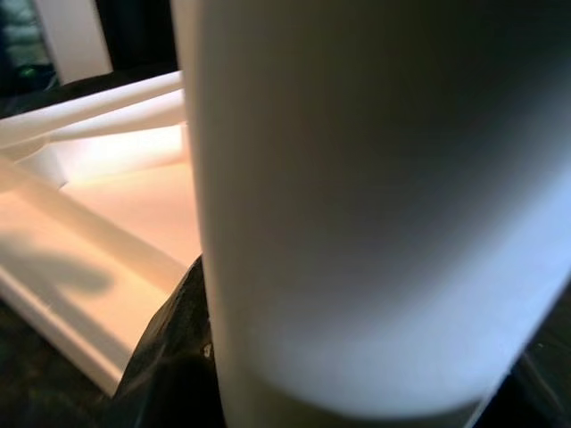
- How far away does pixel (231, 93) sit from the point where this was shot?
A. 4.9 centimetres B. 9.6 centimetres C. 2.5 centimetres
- A. 4.9 centimetres
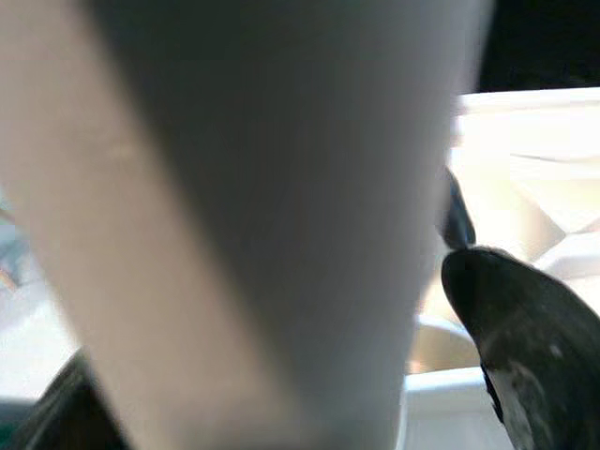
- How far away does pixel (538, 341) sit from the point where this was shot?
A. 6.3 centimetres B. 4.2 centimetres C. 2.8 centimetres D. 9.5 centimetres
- A. 6.3 centimetres
